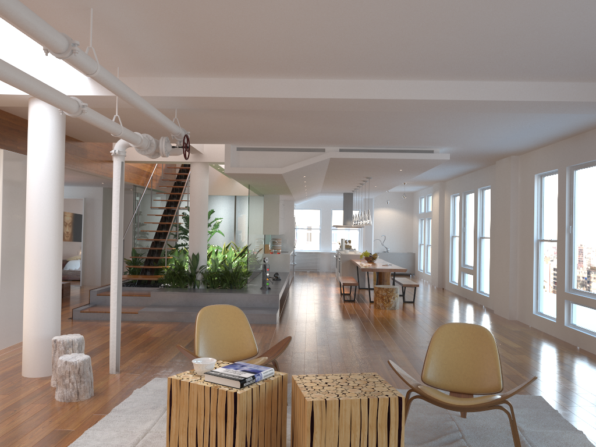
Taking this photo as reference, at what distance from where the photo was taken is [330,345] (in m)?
6.38

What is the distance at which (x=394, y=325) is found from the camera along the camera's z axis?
7.80m

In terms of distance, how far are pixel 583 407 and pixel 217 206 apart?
10343mm

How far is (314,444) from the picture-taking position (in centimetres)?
274

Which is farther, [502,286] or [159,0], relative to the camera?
[502,286]

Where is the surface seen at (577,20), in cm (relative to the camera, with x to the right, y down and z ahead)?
(179, -130, 330)

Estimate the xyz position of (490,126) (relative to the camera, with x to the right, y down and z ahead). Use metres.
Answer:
(2.32, -1.17, 6.21)

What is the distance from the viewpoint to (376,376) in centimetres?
322

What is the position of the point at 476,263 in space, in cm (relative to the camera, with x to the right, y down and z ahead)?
(366, 81, 1055)

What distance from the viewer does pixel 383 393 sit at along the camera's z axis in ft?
9.48

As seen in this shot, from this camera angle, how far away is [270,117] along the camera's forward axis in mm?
5919

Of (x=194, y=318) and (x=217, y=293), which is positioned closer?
(x=194, y=318)

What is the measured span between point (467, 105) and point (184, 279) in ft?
18.9

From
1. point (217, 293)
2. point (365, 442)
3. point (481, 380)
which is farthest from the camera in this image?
point (217, 293)

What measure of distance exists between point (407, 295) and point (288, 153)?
505 centimetres

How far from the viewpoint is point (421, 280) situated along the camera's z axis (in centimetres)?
1501

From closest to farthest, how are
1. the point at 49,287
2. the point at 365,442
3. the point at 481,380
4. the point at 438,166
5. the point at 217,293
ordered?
the point at 365,442 < the point at 481,380 < the point at 49,287 < the point at 217,293 < the point at 438,166

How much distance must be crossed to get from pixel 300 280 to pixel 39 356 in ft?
32.4

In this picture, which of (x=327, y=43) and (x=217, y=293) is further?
(x=217, y=293)

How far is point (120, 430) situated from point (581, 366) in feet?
15.6

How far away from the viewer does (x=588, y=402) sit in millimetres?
4387

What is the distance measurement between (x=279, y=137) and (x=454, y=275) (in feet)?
23.0

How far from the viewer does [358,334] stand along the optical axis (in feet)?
23.1
